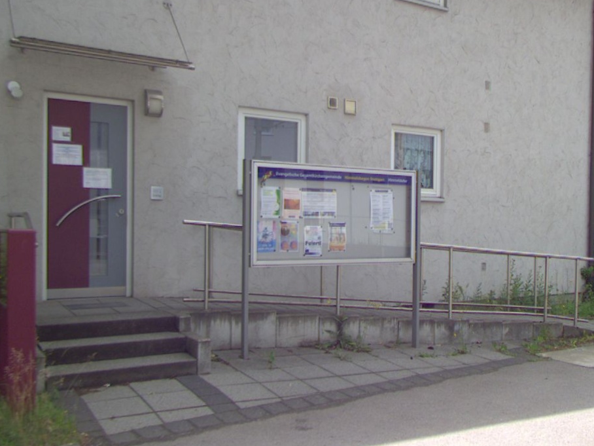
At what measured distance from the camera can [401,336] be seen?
733 cm

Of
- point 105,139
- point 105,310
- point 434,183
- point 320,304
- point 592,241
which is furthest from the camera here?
point 592,241

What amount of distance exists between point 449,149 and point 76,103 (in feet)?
17.4

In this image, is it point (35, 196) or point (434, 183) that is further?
point (434, 183)

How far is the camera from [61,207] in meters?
7.16

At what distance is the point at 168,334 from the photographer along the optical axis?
19.3ft

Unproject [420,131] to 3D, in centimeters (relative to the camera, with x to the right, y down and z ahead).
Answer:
(183, -129, 951)

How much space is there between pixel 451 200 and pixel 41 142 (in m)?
5.76

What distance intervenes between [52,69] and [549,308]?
253 inches

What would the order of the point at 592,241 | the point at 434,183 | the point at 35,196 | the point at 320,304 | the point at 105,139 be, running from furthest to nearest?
1. the point at 592,241
2. the point at 434,183
3. the point at 320,304
4. the point at 105,139
5. the point at 35,196

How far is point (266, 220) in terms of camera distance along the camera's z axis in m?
6.45

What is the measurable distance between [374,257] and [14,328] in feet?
12.4

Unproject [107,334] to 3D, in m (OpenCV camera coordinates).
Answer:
(-1.68, 0.96, 5.85)

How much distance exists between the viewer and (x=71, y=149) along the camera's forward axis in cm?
719

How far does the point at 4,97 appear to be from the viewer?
22.1 feet

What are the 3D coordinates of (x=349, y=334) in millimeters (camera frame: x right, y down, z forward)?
(585, 1185, 7089)

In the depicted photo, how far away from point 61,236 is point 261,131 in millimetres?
2676

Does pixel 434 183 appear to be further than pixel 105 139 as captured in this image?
Yes

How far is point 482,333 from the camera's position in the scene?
7771 mm

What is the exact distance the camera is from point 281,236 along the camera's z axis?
646 centimetres

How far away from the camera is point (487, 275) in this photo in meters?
10.1

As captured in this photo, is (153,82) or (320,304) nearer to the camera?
(153,82)

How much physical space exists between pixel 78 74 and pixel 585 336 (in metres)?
6.74
